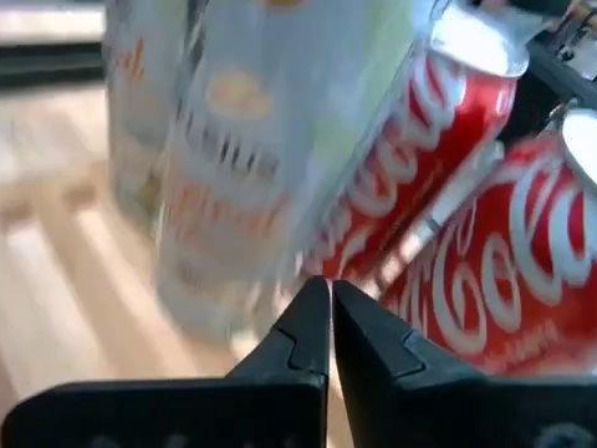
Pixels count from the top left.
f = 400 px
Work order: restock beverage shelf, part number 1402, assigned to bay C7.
nearer the camera? the point at x=342, y=116 or the tilted red can at x=480, y=213
Reply in plain English.
Answer:
Of the tilted red can at x=480, y=213 and the point at x=342, y=116, the one nearer the lens is the point at x=342, y=116.
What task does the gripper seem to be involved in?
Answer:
It seems to be reaching in to pick up or place a drink.
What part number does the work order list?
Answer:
1402
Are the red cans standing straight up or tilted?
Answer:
tilted
the depth at the point at x=34, y=45? Reply in plain English.
Answer:
From the viewpoint of this photo, the point at x=34, y=45 is 19.4 in away.
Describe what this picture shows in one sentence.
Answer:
A blurry close-up shows a dark gripper in front of two red Coca-Cola cans and some pale, clear-looking drink containers, with light wooden slats to the left.
